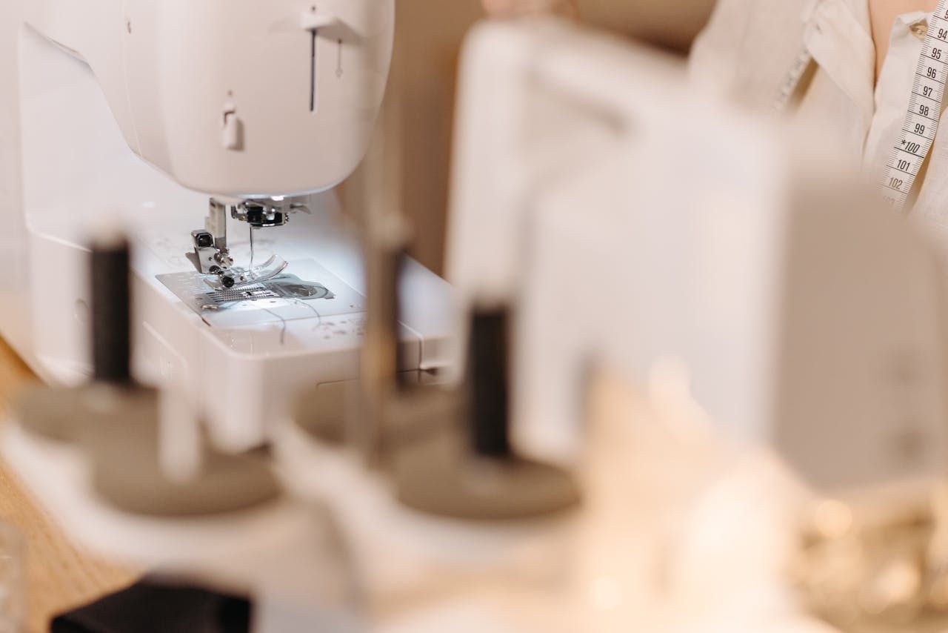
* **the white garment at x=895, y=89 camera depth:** 38.5 inches
